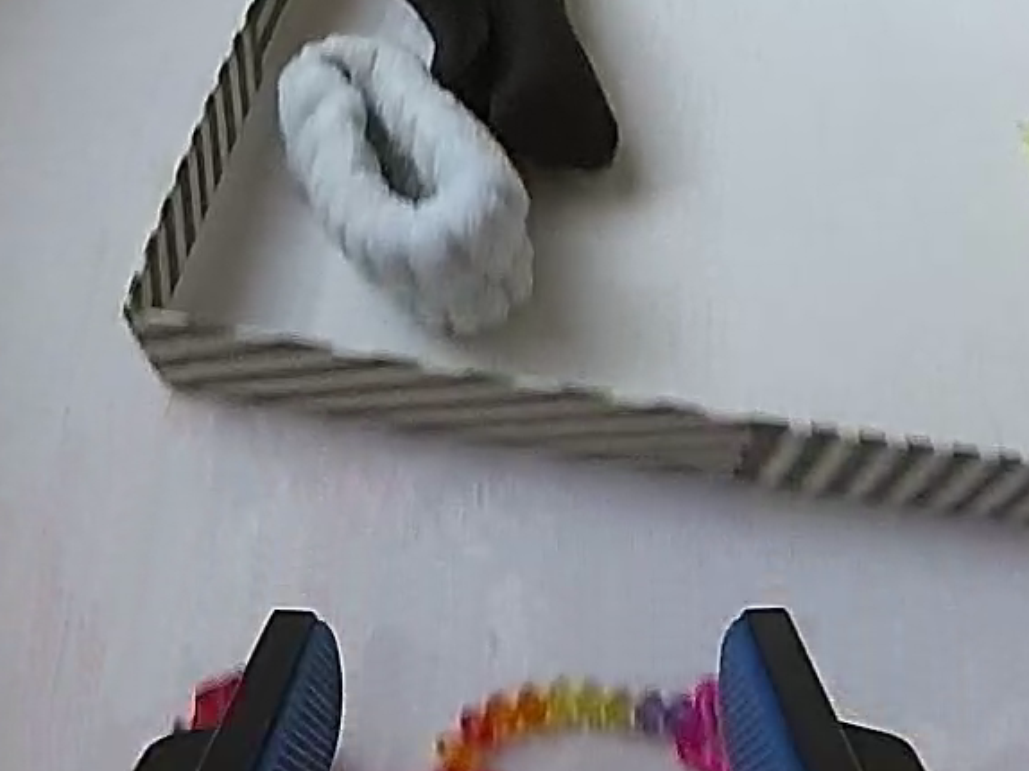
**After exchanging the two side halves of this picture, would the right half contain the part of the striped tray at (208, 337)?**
yes

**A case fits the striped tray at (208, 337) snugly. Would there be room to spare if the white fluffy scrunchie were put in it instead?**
yes

